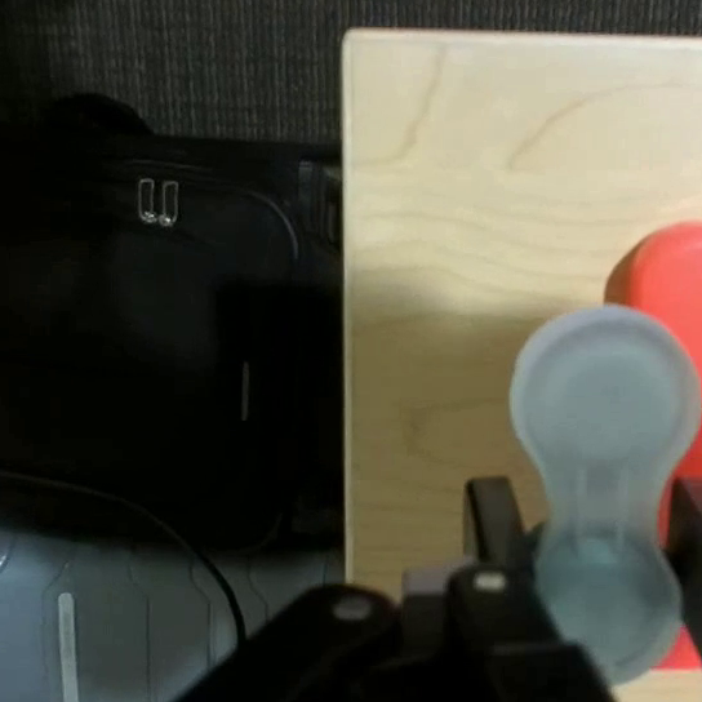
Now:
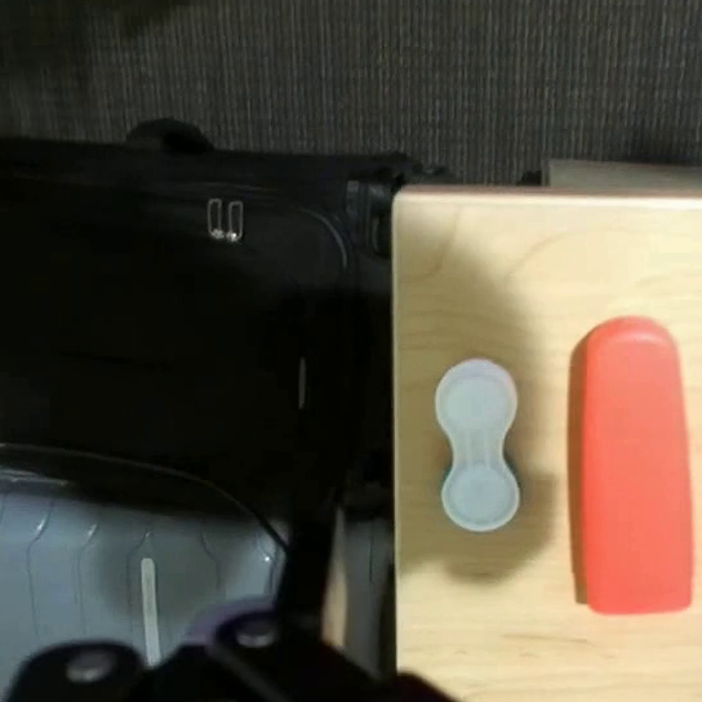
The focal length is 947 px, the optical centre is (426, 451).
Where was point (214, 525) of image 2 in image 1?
[143, 555]
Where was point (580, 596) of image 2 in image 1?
hidden
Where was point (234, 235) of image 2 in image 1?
[168, 219]
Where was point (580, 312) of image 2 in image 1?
[624, 216]
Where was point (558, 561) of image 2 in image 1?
hidden
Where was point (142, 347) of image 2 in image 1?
[60, 348]
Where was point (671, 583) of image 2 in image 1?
out of view
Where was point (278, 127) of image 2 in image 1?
[225, 111]
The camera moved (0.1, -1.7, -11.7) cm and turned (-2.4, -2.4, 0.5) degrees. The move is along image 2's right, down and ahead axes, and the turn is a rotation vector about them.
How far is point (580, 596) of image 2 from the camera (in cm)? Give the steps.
Match in image 1: hidden, so can't triangulate
Depth ≈ 39.0 cm
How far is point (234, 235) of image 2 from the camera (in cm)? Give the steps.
Match in image 1: (168, 219)
Lens distortion: small
Without the rotation = (168, 219) rotated by (2.4, 2.4, -0.5) degrees = (205, 181)
Disparity in y = 181 − 235 = -54 px
Pixels from centre = 181 − 451 = -270 px
Depth = (focal length × move down − pixels from centre × move ahead) / disparity = (947 × (-1.7) − (-270) × (-11.7)) / (-54) = (-1609.9 − 3159) / (-54) = -4768.9 / (-54) = 88.3 cm
